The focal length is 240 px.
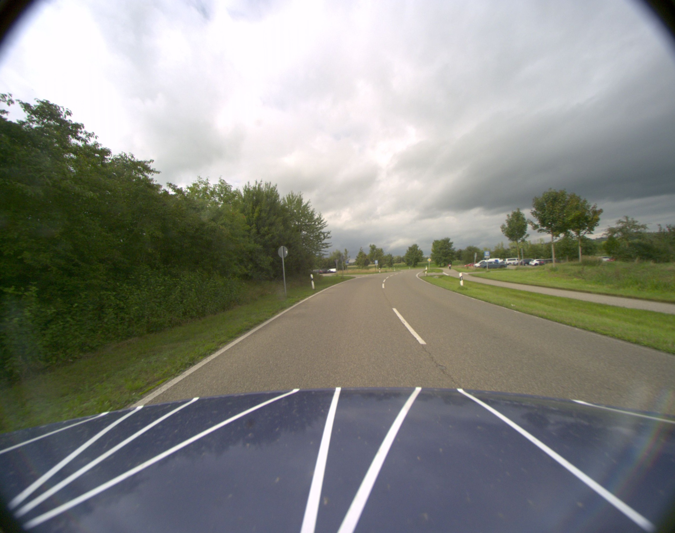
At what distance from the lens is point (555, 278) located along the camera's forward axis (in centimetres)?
1803

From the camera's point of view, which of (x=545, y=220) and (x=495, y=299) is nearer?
(x=495, y=299)

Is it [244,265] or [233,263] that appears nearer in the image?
[233,263]

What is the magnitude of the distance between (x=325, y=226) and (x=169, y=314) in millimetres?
19996

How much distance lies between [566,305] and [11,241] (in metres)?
15.6

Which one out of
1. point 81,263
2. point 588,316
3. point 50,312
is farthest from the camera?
point 588,316

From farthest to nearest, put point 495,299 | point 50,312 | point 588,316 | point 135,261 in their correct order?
point 495,299
point 135,261
point 588,316
point 50,312

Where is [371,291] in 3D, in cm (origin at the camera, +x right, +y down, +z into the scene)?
(209, 142, 1519)

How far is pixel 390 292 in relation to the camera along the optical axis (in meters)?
14.7

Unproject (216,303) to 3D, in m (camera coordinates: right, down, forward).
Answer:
(-4.65, 1.29, 8.99)

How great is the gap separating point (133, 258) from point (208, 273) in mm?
3088

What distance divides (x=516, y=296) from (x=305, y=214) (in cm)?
1819

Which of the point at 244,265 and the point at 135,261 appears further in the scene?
the point at 244,265

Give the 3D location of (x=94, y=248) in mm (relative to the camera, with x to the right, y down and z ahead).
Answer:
(-5731, -484, 5569)

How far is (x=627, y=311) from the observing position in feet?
25.9

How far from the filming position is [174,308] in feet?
22.8

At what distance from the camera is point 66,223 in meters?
4.83

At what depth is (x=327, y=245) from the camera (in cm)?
2720

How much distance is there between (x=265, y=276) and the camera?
17.2m

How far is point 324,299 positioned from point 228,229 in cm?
569

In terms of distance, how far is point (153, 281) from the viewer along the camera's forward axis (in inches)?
319

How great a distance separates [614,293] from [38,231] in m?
20.2

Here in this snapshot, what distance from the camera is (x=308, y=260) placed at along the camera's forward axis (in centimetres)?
2441
